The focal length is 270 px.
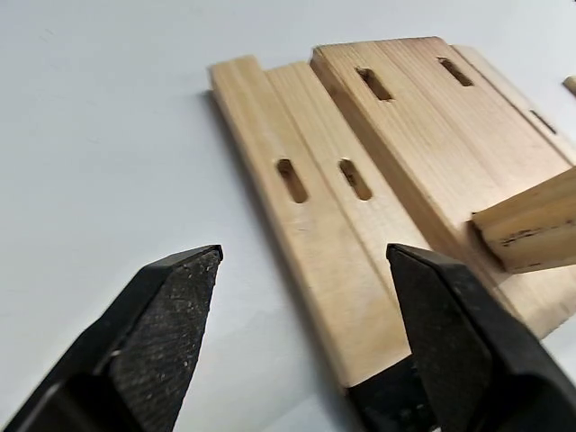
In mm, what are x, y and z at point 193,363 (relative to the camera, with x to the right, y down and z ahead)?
(-29, 37, 78)

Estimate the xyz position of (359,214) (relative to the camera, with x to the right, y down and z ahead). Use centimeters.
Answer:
(3.5, -1.1, 15.0)

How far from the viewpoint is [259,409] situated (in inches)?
4.40

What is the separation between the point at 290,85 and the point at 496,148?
0.151 m

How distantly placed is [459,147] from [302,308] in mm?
153

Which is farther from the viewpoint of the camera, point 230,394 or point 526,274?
point 526,274

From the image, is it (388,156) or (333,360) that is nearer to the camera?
(333,360)

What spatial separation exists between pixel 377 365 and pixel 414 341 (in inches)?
1.89

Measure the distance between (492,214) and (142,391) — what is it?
0.554 feet

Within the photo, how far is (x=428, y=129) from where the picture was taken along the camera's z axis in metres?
0.188

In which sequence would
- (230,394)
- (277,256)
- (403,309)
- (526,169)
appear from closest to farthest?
(403,309) < (230,394) < (277,256) < (526,169)

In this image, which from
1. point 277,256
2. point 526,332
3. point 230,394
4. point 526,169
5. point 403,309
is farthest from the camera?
point 526,169

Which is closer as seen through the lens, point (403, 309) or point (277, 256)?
point (403, 309)

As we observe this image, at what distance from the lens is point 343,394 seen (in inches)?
4.74

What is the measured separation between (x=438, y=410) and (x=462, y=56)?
29.3 cm

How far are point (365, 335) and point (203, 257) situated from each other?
0.262 ft

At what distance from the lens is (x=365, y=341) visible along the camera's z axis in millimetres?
121

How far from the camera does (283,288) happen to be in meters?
0.135

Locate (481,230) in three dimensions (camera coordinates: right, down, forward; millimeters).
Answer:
(103, -2, 152)

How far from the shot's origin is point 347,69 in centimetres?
20.2

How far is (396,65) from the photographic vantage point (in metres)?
0.216

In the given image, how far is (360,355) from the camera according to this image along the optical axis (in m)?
0.119

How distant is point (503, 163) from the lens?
0.186 meters
